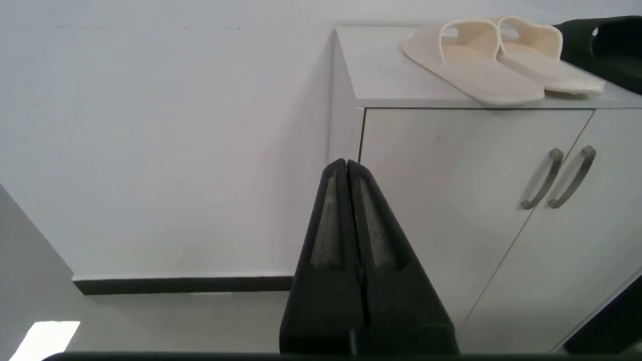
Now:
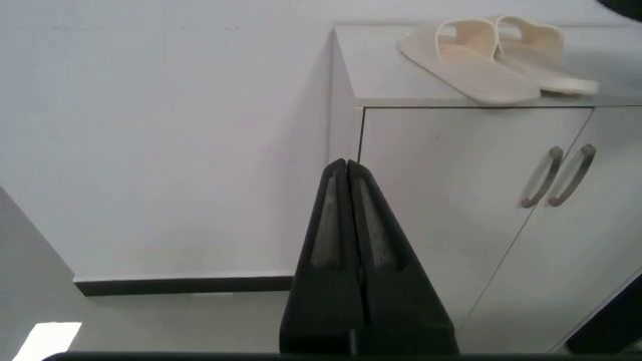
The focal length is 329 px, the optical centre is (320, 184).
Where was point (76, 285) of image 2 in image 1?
[75, 283]
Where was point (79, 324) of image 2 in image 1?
[78, 323]
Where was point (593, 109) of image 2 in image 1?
[594, 111]
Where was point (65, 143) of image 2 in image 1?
[66, 142]
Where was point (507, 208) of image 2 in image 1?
[506, 209]
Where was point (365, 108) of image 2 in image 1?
[366, 109]
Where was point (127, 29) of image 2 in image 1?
[129, 28]
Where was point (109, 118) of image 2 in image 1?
[110, 117]
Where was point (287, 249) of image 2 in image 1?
[287, 249]
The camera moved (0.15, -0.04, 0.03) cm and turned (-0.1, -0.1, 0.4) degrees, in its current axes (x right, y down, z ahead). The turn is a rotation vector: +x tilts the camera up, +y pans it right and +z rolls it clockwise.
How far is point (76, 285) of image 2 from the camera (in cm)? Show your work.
Match in image 1: (75, 283)
Lens distortion: small
With the camera's turn undone = (75, 283) rotated by (0.1, 0.1, -0.4) degrees = (77, 284)
Shift in x = 77 − 76 = 1 px, too small to triangulate
Estimated depth ≈ 59.3 cm
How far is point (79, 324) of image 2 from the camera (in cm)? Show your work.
Match in image 1: (78, 323)
Lens distortion: small
With the camera's turn undone = (78, 323) rotated by (0.1, 0.1, -0.4) degrees = (80, 324)
Shift in x = 80 − 79 = 1 px, too small to triangulate
Estimated depth ≈ 57.4 cm
